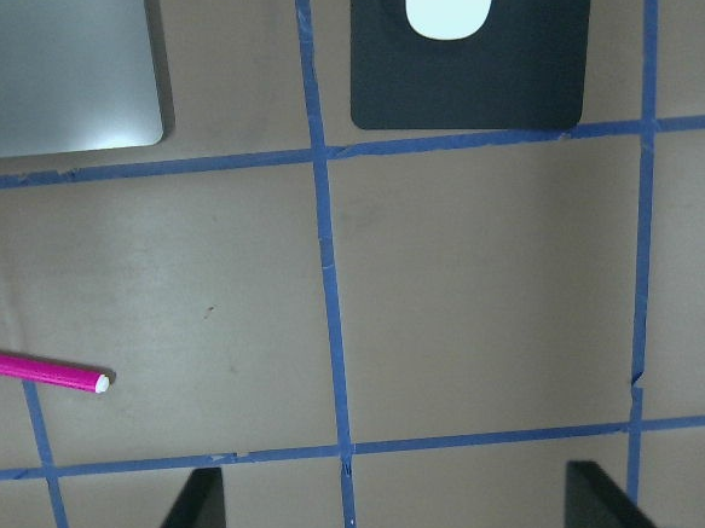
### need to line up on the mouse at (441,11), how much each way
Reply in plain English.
Move 1.9 inches right and 8.2 inches up to align with the mouse at (441,11).

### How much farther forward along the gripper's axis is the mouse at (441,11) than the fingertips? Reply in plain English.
I'd say 9.4 inches.

